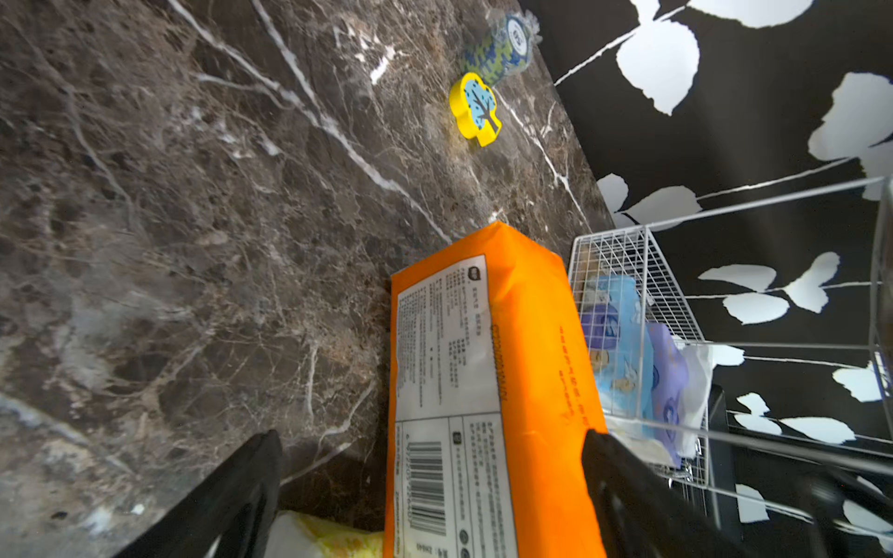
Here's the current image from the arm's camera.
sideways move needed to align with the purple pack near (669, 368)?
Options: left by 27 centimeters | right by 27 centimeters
right by 27 centimeters

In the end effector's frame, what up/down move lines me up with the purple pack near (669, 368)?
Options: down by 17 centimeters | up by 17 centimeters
down by 17 centimeters

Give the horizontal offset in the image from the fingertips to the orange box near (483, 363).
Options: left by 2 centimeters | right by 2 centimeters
right by 2 centimeters

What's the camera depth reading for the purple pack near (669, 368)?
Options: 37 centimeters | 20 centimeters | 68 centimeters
37 centimeters

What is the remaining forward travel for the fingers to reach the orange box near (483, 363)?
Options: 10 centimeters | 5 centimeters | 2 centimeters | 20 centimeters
5 centimeters

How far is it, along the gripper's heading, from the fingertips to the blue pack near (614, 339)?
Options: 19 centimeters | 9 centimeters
19 centimeters

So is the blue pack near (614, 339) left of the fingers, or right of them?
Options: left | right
right

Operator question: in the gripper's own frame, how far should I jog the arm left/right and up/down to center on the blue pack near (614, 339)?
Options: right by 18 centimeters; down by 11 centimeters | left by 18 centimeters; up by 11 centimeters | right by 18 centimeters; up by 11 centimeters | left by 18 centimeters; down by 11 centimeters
right by 18 centimeters; down by 11 centimeters

